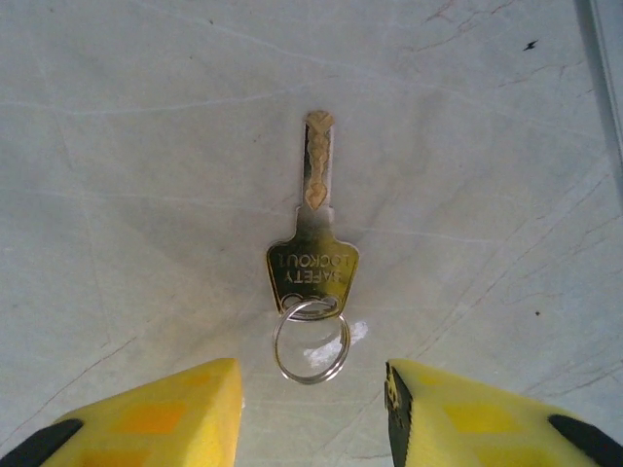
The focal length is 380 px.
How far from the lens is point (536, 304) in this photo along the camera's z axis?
0.397 feet

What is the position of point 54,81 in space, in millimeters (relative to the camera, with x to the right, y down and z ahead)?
(-52, -32, 78)

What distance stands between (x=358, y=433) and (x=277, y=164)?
0.088 metres

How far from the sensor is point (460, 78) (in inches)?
3.75

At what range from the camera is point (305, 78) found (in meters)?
0.088

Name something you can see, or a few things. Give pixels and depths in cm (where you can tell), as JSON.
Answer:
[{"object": "pale veined table", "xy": [128, 146], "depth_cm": 8.4}, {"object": "thin wire ring", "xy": [310, 342]}]

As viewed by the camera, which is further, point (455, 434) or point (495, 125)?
point (495, 125)

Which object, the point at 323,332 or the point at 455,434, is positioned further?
the point at 323,332

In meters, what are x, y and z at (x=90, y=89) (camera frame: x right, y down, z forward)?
(-0.045, -0.031, 0.079)

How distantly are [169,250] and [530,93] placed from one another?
0.332 ft

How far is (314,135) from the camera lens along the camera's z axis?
92mm

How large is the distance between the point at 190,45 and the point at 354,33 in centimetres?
3.7

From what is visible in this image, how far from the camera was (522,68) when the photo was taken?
9.8 cm

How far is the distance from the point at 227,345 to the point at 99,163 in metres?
0.055

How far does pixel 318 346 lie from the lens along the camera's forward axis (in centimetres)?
10.8

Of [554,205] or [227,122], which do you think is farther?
[554,205]

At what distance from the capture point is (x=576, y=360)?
13.2cm

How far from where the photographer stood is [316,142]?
0.092m
